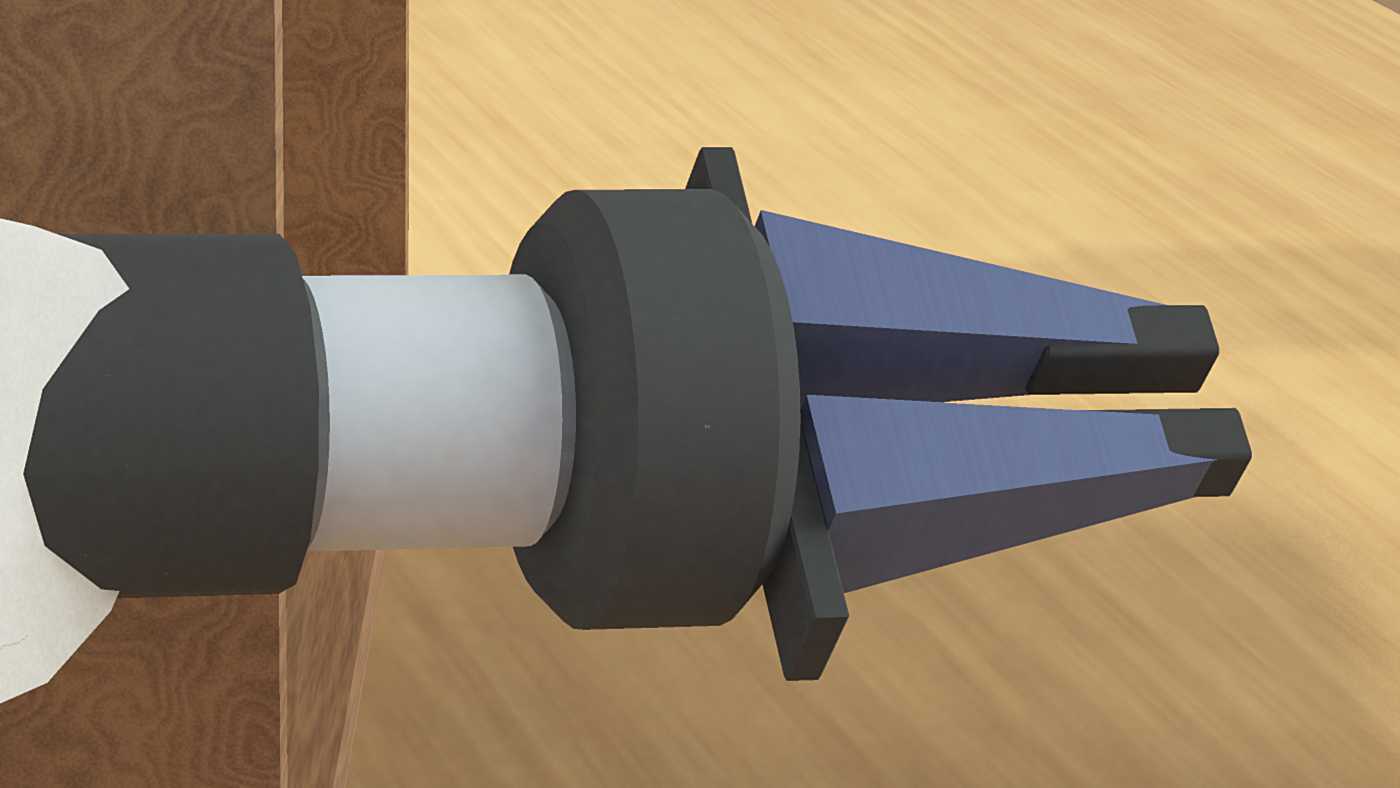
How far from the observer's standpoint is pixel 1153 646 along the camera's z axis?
1064 millimetres

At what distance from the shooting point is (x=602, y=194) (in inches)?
28.12

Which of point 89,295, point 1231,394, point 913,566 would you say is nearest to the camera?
point 89,295

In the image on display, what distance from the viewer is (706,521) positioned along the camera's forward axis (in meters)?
0.698

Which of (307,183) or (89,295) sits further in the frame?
(307,183)

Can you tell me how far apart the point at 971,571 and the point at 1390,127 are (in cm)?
46.1

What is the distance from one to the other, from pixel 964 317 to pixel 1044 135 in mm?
771

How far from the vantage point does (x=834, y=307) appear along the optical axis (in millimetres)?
731

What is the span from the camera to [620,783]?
98.0cm

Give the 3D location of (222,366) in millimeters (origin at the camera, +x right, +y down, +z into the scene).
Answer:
(-69, -4, 679)

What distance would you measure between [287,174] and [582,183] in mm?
281

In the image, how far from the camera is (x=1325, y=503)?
1.162 meters

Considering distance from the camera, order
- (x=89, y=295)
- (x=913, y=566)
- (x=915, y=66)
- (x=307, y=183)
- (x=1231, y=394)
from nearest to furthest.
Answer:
(x=89, y=295)
(x=913, y=566)
(x=307, y=183)
(x=1231, y=394)
(x=915, y=66)

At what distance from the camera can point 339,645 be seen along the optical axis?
1013mm

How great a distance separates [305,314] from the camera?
27.01 inches

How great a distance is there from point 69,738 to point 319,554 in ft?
0.917

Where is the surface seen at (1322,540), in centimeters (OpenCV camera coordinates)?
(15.0, 3.5, 113.6)

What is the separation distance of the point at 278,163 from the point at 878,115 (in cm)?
77.2

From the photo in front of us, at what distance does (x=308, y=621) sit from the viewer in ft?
3.367

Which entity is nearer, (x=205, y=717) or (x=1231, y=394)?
(x=205, y=717)

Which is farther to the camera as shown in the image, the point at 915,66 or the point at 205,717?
the point at 915,66

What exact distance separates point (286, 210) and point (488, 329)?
47.2 cm

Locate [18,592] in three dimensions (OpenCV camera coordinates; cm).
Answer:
(-9.8, 2.8, 67.4)
